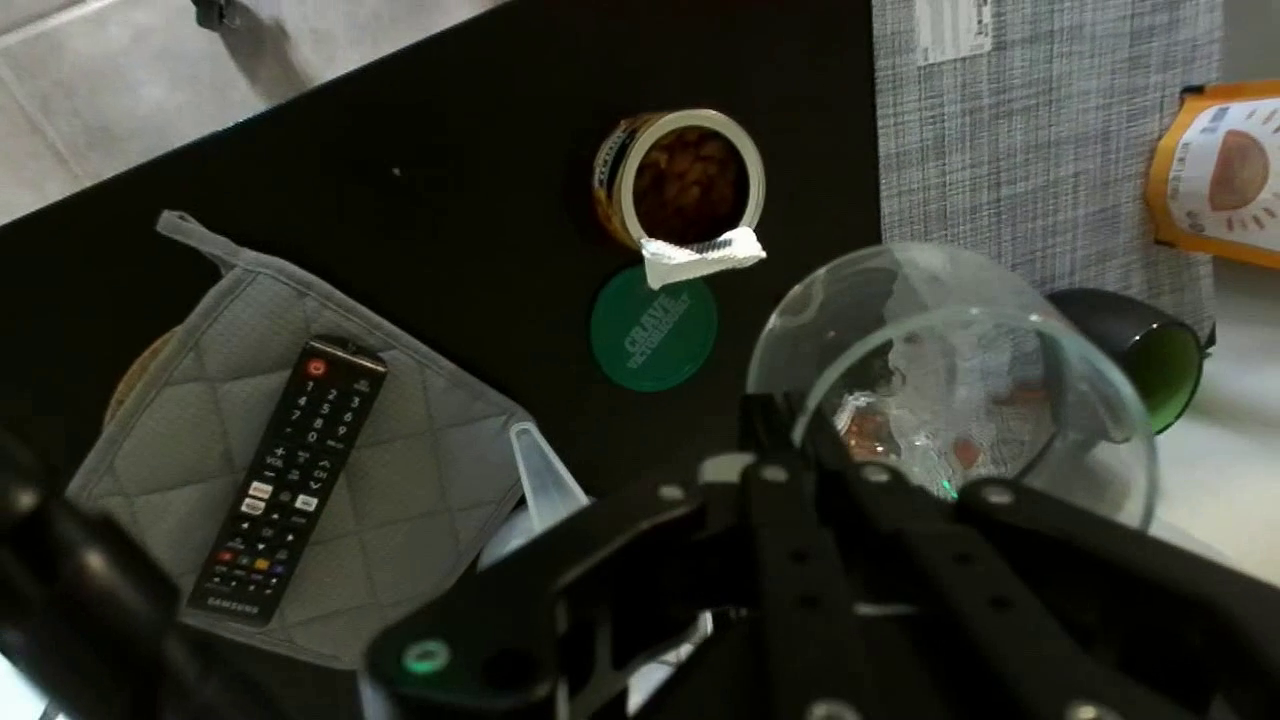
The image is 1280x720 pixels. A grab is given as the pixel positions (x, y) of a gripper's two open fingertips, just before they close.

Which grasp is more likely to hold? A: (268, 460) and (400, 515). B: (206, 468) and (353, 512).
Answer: B

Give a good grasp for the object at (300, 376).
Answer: [[228, 461], [346, 496]]

